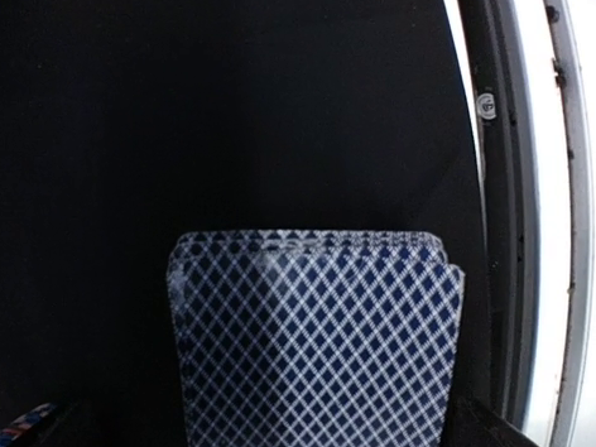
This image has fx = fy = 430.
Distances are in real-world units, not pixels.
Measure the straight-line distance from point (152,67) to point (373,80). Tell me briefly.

Between point (152,67) and point (373,80), the distance is 6.4 cm.

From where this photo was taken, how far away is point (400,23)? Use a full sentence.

From the look of it, point (400,23) is 10.8 cm from the camera.

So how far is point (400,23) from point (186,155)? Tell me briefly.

Point (400,23) and point (186,155) sit about 7.1 cm from each other.

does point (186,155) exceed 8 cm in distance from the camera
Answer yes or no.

Yes.

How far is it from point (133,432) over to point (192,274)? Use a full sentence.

Taking depth into account, point (133,432) and point (192,274) are 7.9 cm apart.

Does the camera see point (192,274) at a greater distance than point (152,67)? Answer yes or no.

No.

